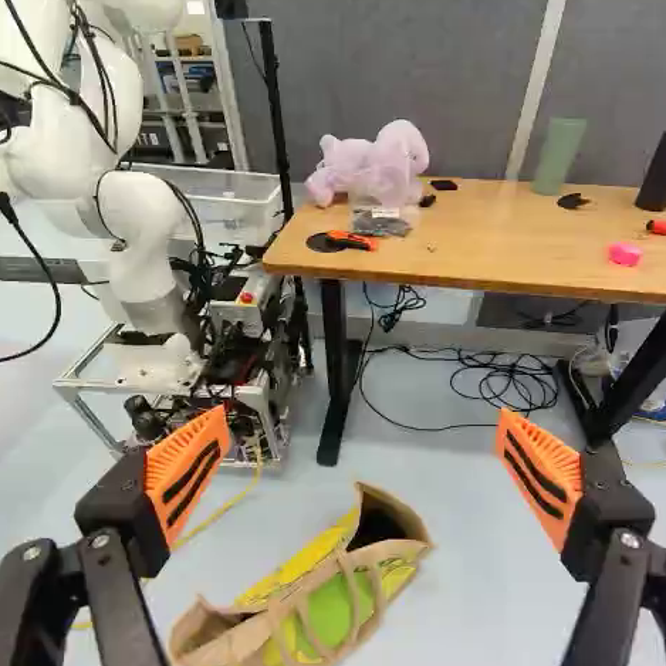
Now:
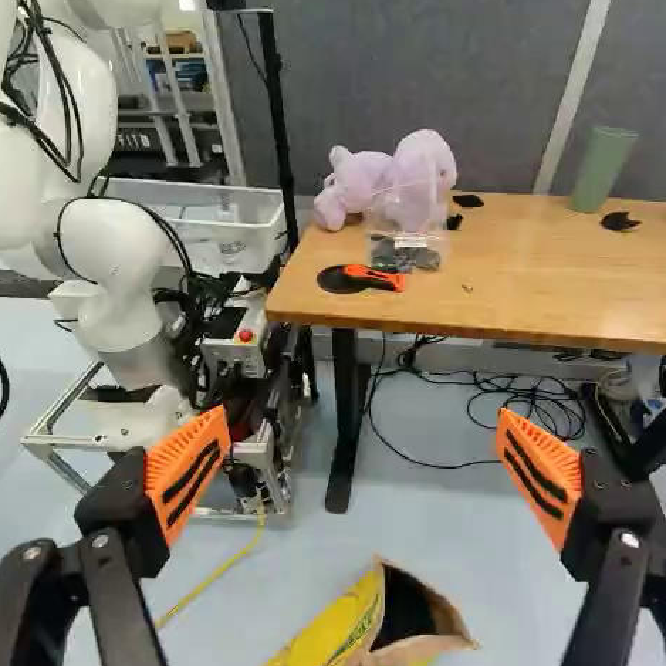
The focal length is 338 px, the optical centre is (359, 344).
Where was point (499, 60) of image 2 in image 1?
[470, 61]
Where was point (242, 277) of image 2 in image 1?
[244, 253]
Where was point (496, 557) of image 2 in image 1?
[469, 503]
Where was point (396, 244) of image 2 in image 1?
[374, 215]
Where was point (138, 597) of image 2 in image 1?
on the gripper
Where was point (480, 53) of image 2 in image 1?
[453, 55]
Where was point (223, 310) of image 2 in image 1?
[227, 279]
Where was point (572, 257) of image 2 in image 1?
[525, 227]
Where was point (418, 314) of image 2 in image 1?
[387, 267]
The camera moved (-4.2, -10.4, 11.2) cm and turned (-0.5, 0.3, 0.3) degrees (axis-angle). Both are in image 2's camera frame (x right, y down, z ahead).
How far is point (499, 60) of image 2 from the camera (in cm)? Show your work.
Match in image 1: (470, 61)
Lens distortion: small
Without the rotation = (470, 61) rotated by (0.5, -0.3, -0.3) degrees = (467, 56)
Disparity in x = 467 - 499 = -32 px
Pixels from centre = 467 - 359 = 108 px
Depth = (focal length * move right - pixels from centre * move ahead) / disparity = (338 * (-4.2) - 108 * 11.2) / (-32) = (-1419.6 - 1209.6) / (-32) = -2629.2 / (-32) = 82.2 cm
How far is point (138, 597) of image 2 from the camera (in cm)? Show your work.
Match in image 1: it moves with the camera, so can't triangulate
Estimated depth: about 8.9 cm
